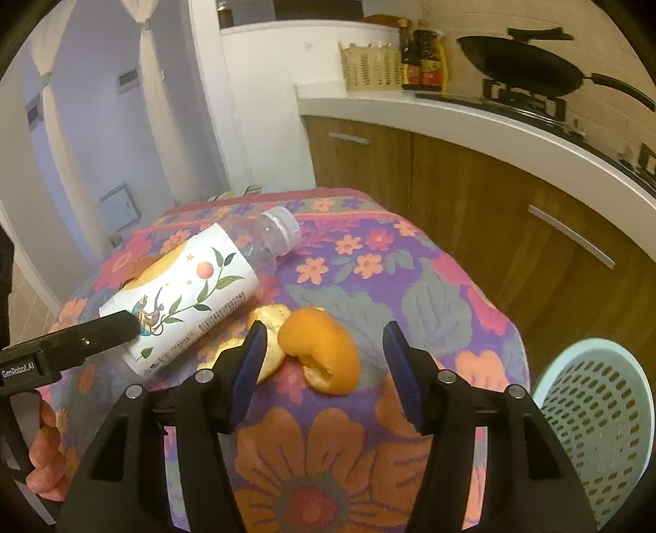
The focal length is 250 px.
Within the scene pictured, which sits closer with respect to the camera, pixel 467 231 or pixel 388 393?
pixel 388 393

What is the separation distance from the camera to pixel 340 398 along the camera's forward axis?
136 millimetres

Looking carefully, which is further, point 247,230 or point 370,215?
point 370,215

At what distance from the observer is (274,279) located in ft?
0.731

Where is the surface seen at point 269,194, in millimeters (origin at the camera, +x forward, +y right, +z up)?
(359, -84, 108)

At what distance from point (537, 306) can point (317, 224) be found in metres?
0.352

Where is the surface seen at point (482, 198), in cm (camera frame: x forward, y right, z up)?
(31.3, 23.1, 10.1)

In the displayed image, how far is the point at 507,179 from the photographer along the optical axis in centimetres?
25.8

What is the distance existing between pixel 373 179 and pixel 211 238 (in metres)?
0.443

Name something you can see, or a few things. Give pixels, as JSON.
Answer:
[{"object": "pale blue perforated basket", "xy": [595, 418]}]

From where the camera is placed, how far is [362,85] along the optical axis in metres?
0.585

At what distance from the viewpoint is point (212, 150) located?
72.8 cm

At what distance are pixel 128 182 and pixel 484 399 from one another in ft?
7.324

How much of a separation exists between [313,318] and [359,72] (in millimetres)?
718

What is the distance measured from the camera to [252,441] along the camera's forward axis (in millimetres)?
120

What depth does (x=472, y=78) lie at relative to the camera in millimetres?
595

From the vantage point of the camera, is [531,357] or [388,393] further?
[531,357]

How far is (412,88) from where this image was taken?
2.113 ft
